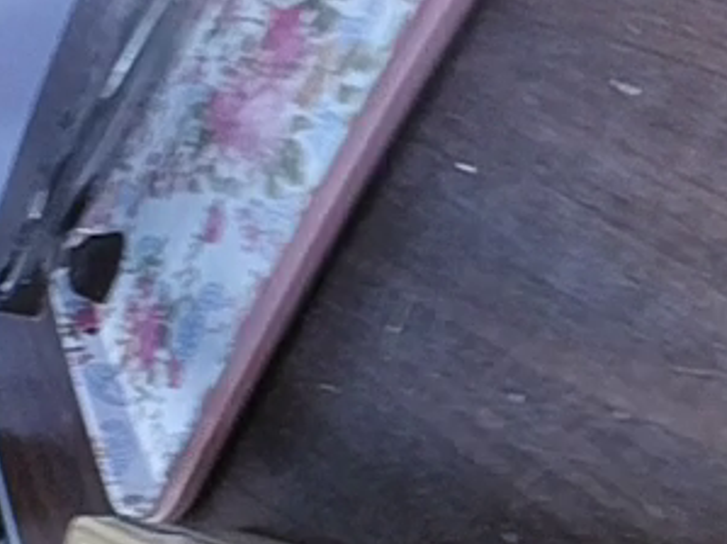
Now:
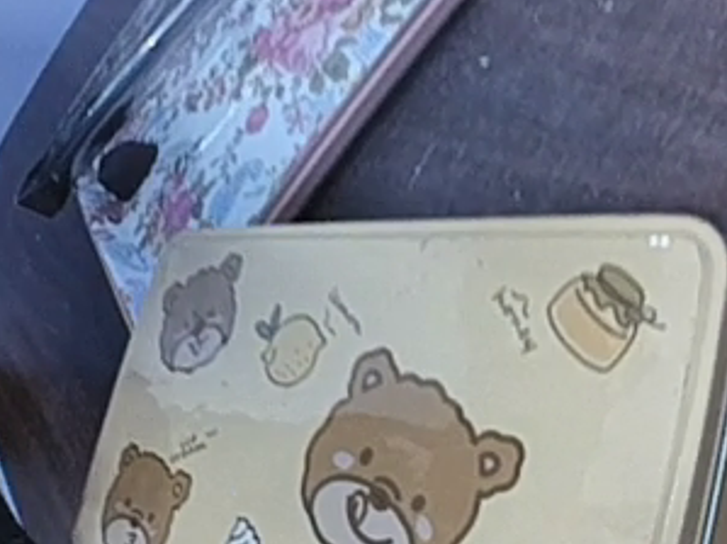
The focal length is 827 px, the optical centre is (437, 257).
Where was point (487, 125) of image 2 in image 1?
[476, 275]
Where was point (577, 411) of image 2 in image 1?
out of view
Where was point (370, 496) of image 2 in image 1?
out of view
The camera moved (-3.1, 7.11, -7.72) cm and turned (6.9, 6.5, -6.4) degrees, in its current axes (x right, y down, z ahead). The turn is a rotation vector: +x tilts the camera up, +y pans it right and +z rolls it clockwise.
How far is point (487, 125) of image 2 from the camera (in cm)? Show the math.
Match in image 1: (476, 275)
Lens distortion: small
With the camera's turn undone = (476, 275) rotated by (-6.9, -6.5, 6.4) degrees = (374, 374)
Shift in y = 374 - 125 = 249 px
Pixels from centre = 374 - 257 = 117 px
Depth = (focal length · move down - pixels from centre · move ahead) / shift = (827 · 7.11 - 117 · (-7.72)) / 249 = (5879.97 - (-903.24)) / 249 = 6783.21 / 249 = 27.2 cm
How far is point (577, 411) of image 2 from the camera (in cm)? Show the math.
Match in image 1: out of view, so can't triangulate
Depth by eye ≈ 14.8 cm
